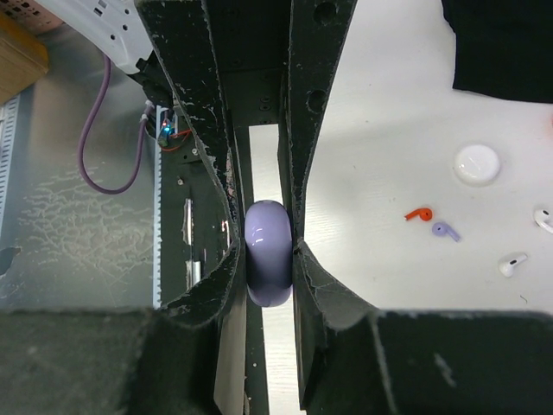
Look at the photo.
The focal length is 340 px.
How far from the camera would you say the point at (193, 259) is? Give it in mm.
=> 495mm.
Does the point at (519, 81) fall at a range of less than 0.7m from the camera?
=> Yes.
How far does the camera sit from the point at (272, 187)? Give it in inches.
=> 19.3in.
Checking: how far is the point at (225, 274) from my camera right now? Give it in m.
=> 0.103m.
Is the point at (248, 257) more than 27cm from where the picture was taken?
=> No.
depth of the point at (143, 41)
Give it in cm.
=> 39.8cm.
